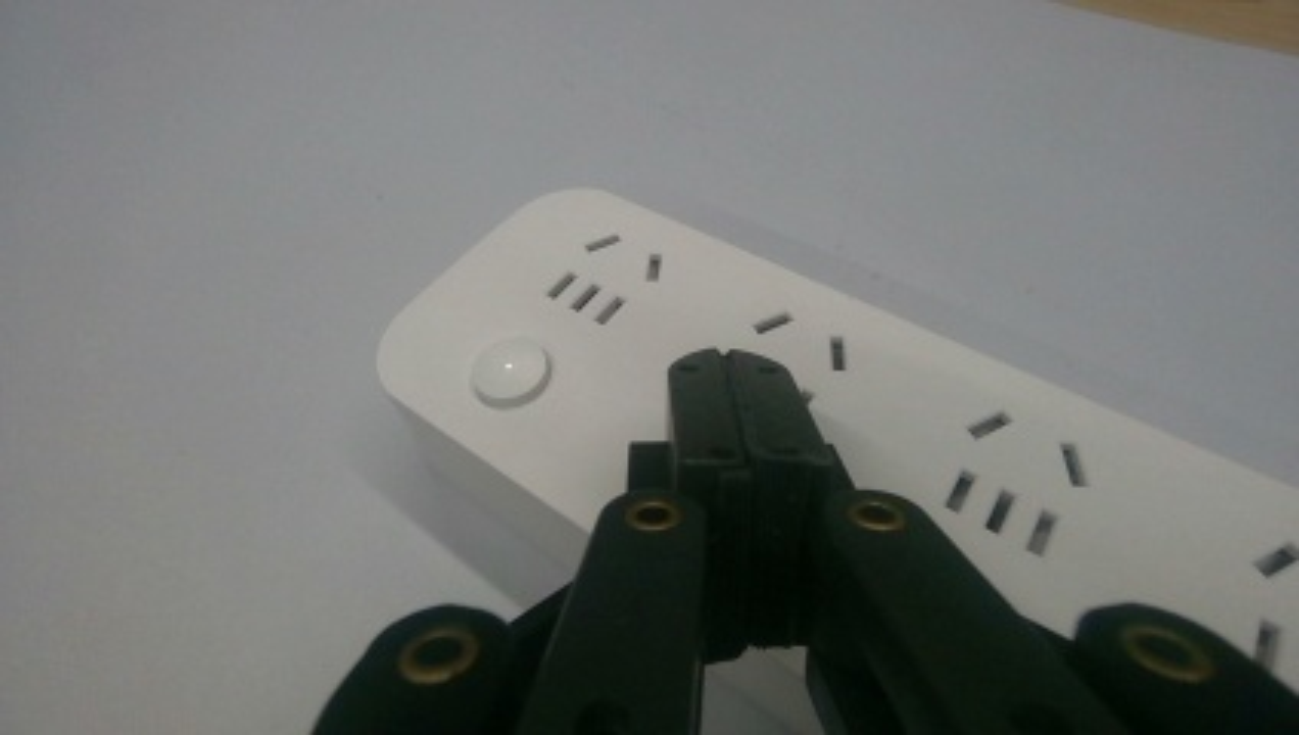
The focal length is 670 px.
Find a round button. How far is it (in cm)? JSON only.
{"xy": [513, 365], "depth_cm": 12.6}
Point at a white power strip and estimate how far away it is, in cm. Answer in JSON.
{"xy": [1098, 512], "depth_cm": 10.4}
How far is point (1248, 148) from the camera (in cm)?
19.7
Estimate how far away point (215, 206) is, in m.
0.213
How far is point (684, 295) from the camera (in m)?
0.136
